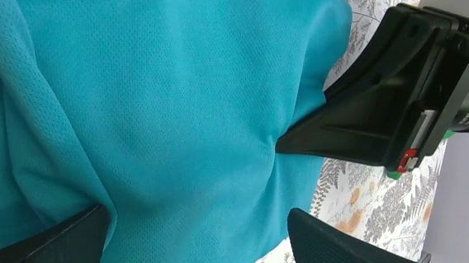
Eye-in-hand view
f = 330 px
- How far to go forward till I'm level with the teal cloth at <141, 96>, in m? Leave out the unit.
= 0.050
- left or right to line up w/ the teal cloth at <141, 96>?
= left
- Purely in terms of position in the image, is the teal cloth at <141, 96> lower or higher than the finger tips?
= higher
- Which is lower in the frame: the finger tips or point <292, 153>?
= the finger tips
